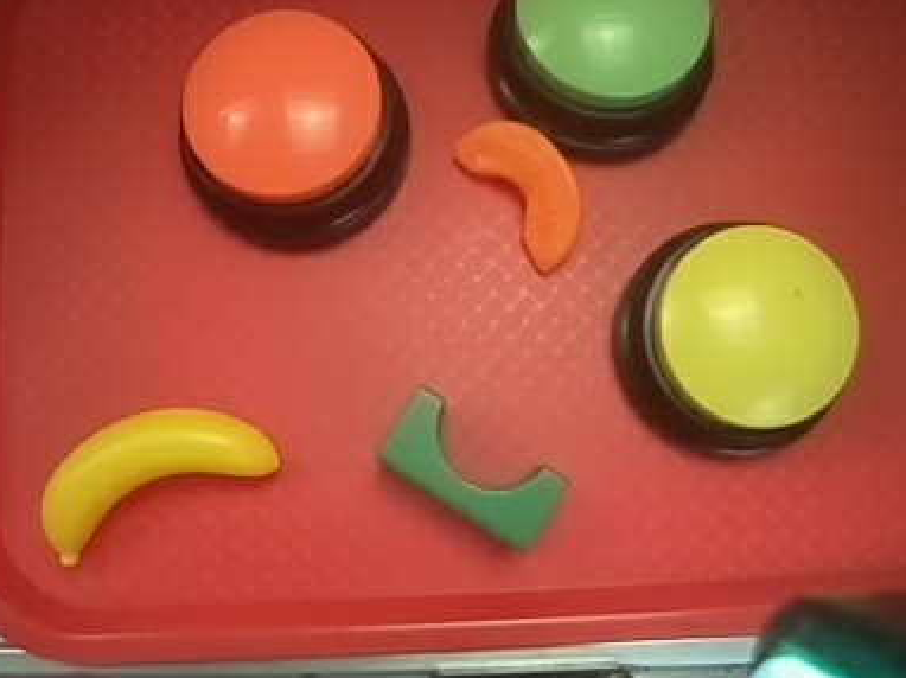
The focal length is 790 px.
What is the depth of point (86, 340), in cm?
29.3
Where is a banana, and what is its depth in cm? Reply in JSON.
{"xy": [150, 465], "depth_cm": 26.8}
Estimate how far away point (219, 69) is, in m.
0.263
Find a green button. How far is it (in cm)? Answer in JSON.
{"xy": [615, 22], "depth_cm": 26.4}
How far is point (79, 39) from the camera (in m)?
0.301
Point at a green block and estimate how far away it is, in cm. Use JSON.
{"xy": [463, 496], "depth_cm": 26.5}
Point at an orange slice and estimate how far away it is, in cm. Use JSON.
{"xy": [530, 190], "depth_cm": 28.6}
